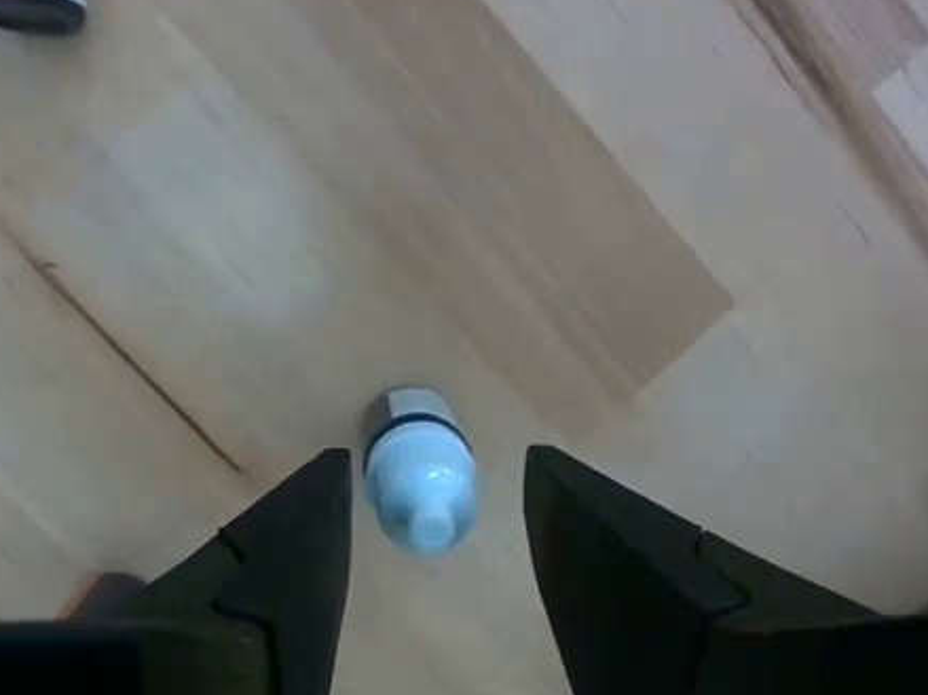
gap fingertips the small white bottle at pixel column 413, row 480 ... 12 millimetres
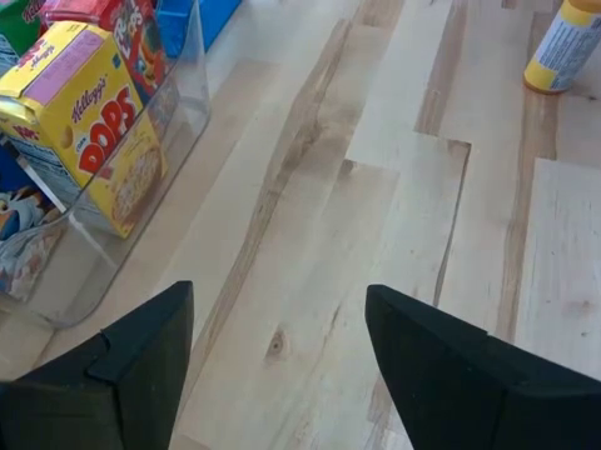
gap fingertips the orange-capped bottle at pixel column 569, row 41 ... 326 millimetres
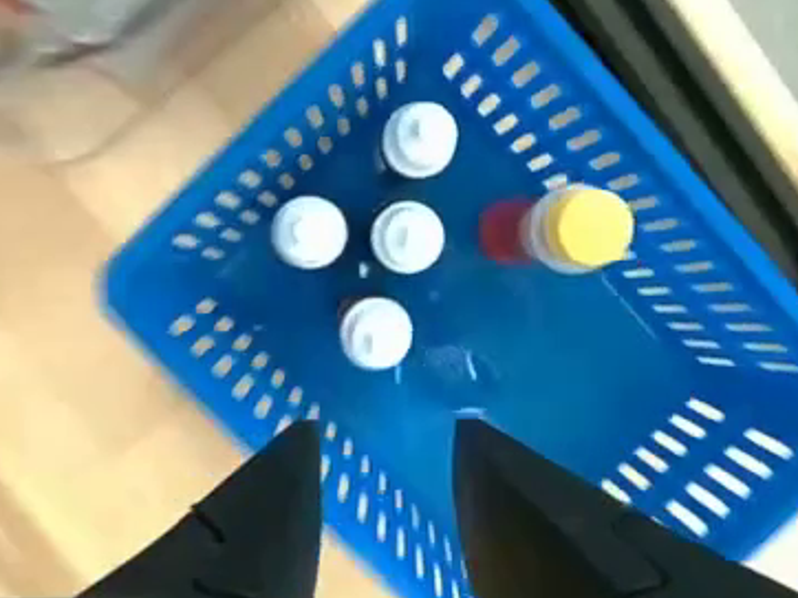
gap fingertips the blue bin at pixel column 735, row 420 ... 143 millimetres
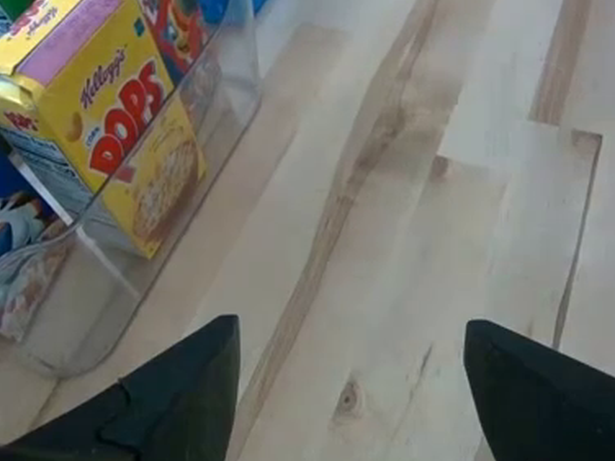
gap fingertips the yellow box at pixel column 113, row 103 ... 179 millimetres
